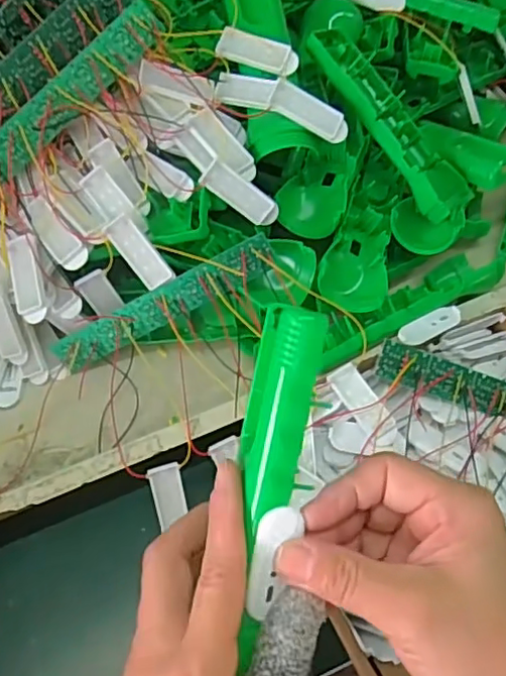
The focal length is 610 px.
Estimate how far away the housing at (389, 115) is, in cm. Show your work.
Endpoints: (310, 34), (454, 209)
Physical span ≈ 16.0 cm
Apparent span = √((454 - 310)² + (209 - 34)²) = 227 px
Depth = focal length · physical span / apparent span = 610 · 16.0 / 227 = 43.0 cm
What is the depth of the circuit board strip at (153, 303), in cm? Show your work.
Endpoints: (60, 362), (271, 250)
Physical span ≈ 16.4 cm
Apparent span = √((271 - 60)² + (362 - 250)²) = 239 px
Depth = focal length · physical span / apparent span = 610 · 16.4 / 239 = 41.9 cm
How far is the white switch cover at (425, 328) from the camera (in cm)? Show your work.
Endpoints: (400, 341), (459, 310)
Physical span ≈ 4.8 cm
Apparent span = √((459 - 400)² + (341 - 310)²) = 67 px
Depth = focal length · physical span / apparent span = 610 · 4.8 / 67 = 43.7 cm
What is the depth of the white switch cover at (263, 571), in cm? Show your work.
Endpoints: (295, 508), (248, 615)
Physical span ≈ 4.6 cm
Apparent span = √((295 - 248)² + (615 - 508)²) = 117 px
Depth = focal length · physical span / apparent span = 610 · 4.6 / 117 = 24.0 cm
